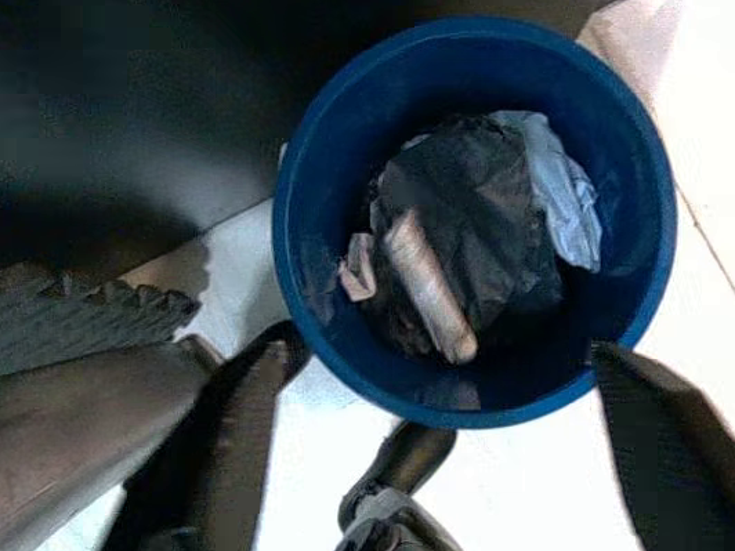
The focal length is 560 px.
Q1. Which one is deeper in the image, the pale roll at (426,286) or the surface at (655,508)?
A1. My answer is the pale roll at (426,286).

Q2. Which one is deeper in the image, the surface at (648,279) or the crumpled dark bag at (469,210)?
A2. My answer is the crumpled dark bag at (469,210).

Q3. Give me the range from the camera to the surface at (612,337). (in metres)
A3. Roughly 0.409 metres.

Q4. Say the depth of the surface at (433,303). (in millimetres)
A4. Somewhere near 464 millimetres.

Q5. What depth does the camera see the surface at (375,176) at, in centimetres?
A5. The surface at (375,176) sits about 53.8 centimetres away.

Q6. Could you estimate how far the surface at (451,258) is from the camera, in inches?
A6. Looks like 18.9 inches.

